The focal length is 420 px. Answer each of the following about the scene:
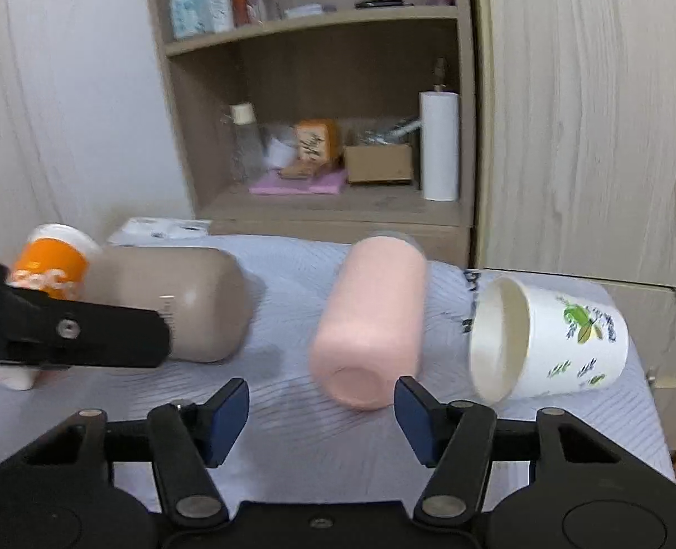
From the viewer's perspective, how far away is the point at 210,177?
29.89 inches

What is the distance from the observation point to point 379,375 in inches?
8.06

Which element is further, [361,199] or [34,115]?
[34,115]

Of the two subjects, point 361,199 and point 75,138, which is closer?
point 361,199

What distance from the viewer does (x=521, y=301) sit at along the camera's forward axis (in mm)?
196

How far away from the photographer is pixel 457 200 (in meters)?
0.669

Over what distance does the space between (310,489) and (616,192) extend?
0.524m

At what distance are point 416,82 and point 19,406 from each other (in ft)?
2.729

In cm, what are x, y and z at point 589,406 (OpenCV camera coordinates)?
(15.4, 7.8, 20.9)

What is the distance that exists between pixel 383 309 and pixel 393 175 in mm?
540

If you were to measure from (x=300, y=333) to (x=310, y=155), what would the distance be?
0.594 m

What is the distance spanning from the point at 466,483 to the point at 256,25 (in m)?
0.646

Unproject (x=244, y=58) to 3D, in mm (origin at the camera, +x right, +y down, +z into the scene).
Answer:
(-203, -482, 816)

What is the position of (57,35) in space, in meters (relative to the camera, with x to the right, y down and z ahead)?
(-0.875, -0.774, 0.923)

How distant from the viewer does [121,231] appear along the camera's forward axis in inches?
38.08

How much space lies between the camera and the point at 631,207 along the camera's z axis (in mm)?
461

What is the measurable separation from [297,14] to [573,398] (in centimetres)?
67.7

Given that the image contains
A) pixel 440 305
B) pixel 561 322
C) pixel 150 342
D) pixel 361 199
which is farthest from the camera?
pixel 361 199

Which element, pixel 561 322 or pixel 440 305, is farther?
pixel 440 305

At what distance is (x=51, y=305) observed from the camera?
8.4cm

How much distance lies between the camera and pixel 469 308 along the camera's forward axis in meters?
0.298

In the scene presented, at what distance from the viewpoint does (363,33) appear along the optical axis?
2.424ft

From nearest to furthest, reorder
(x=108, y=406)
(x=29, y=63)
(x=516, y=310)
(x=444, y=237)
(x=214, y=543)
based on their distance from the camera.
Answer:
(x=214, y=543) < (x=516, y=310) < (x=108, y=406) < (x=444, y=237) < (x=29, y=63)
